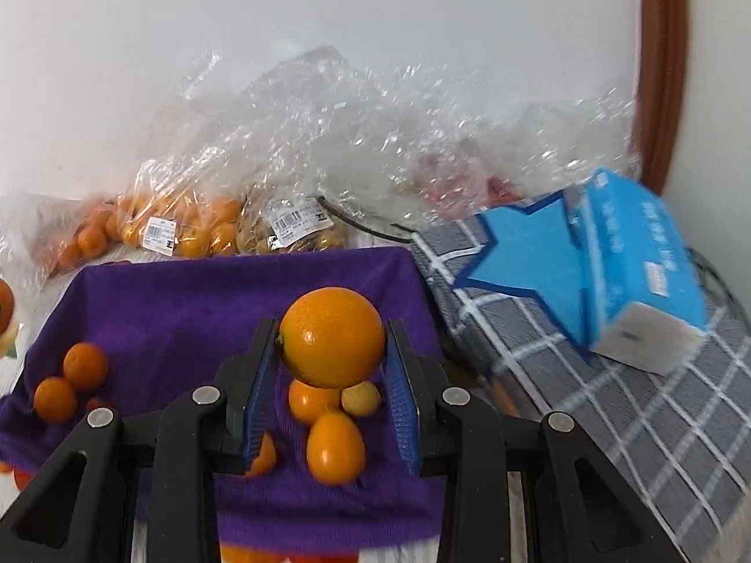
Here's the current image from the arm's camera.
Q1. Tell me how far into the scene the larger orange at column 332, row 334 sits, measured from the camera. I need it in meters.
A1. 0.103

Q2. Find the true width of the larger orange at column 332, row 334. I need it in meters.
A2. 0.032

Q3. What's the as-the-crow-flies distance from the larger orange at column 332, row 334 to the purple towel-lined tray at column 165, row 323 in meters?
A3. 0.240

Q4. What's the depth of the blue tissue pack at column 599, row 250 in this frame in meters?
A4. 0.210

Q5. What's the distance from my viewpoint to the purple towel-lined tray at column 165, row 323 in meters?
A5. 0.287

